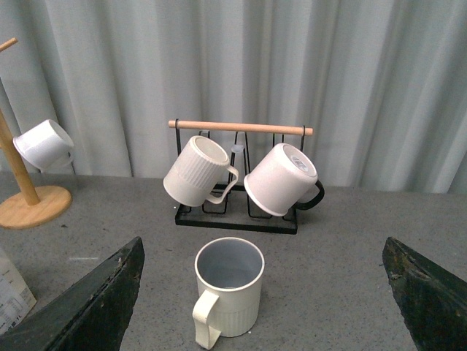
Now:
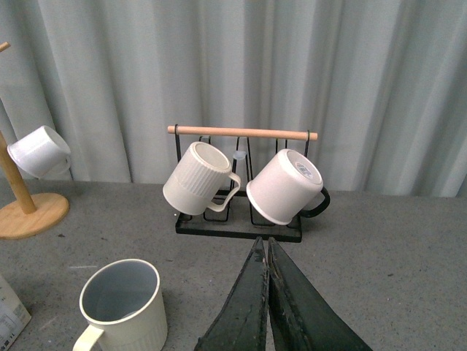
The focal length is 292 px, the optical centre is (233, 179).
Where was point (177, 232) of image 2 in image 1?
[177, 223]
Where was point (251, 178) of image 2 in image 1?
[248, 172]
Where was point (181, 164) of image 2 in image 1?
[181, 157]
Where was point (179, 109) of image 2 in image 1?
[180, 105]
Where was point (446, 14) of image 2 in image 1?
[437, 15]
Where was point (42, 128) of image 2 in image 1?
[47, 121]
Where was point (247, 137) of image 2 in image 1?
[245, 132]
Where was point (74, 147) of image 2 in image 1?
[76, 141]
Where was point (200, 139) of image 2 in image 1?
[199, 133]
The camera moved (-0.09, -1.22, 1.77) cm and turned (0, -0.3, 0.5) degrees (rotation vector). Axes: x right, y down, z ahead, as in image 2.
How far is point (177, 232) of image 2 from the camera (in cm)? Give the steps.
Match in image 1: (177, 223)
Lens distortion: small
Corrected for the turn = (177, 223) rotated by (0, 0.3, -0.5) degrees = (179, 223)
Shift in y = 223 - 232 = -9 px, too small to triangulate
Depth ≈ 52.4 cm
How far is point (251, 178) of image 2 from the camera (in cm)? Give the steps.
Match in image 1: (248, 172)
Lens distortion: small
Corrected for the turn = (248, 172) rotated by (0, 0.3, -0.5) degrees = (249, 172)
Shift in y = 172 - 178 = -6 px, too small to triangulate
Depth ≈ 51.8 cm
